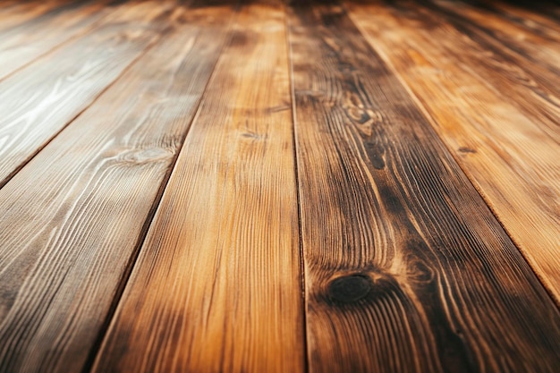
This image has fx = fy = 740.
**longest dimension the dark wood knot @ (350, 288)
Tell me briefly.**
Looks like 25 mm.

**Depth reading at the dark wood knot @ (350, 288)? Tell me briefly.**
409 mm.

